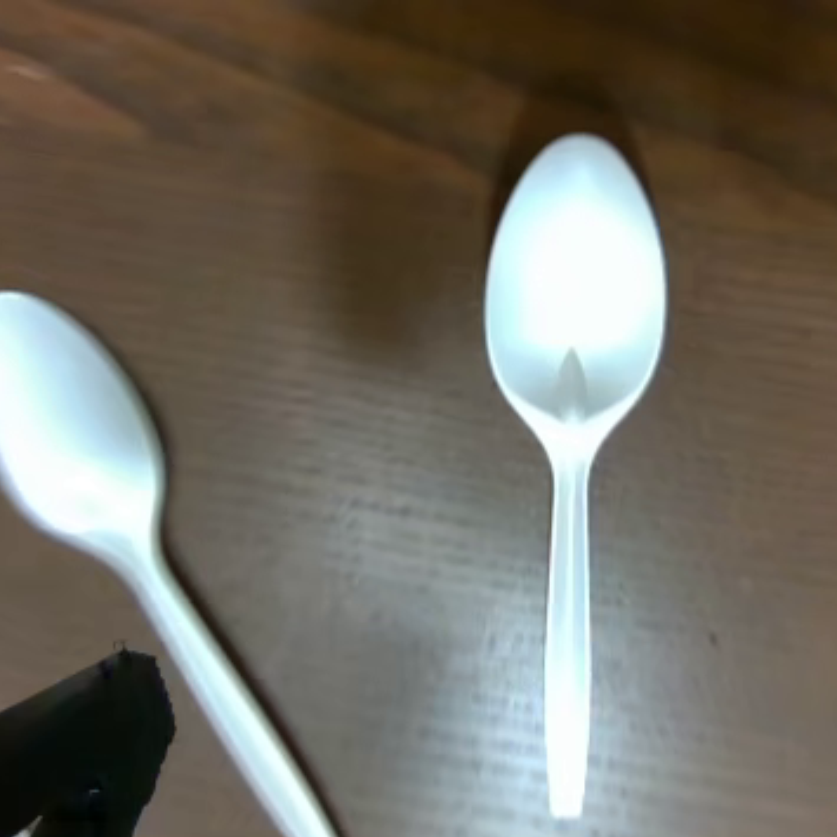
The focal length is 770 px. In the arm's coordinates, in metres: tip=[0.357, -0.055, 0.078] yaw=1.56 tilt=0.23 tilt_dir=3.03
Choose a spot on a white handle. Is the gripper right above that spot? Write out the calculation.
White handle: at (569, 656)
Going straight down, the gripper lands at: (503, 483)
Error right in the image ~ 0.016 m
Error up in the image ~ -0.046 m
Image right, in the arm's axes = (cos(yaw), sin(yaw)) = (cos(1.56), sin(1.56)) = (0.011, 1.000)
Image up, in the arm's axes = (-sin(yaw), cos(yaw)) = (-1.000, 0.011)
Move = error right * image right + error up * image up = 0.016 * (0.011, 1.000) + (-0.046) * (-1.000, 0.011) = (0.046, 0.015) m
Goal = tip + move = (0.357, -0.055) + (0.046, 0.015) = (0.403, -0.040) m
Length of the move = sqrt(0.046**2 + 0.015**2) = 0.048 m
Lined up (within 0.02 m)? 0.048 >= 0.02, so no
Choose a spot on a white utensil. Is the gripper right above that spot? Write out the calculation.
White utensil: at (574, 305)
Going straight down, the gripper lands at: (503, 483)
Error right in the image ~ 0.015 m
Error up in the image ~ 0.042 m
Image right, in the arm's axes = (cos(yaw), sin(yaw)) = (cos(1.56), sin(1.56)) = (0.011, 1.000)
Image up, in the arm's axes = (-sin(yaw), cos(yaw)) = (-1.000, 0.011)
Move = error right * image right + error up * image up = 0.015 * (0.011, 1.000) + 0.042 * (-1.000, 0.011) = (-0.042, 0.015) m
Goal = tip + move = (0.357, -0.055) + (-0.042, 0.015) = (0.315, -0.040) m
Length of the move = sqrt((-0.042)**2 + 0.015**2) = 0.045 m
Lined up (within 0.02 m)? 0.045 >= 0.02, so no
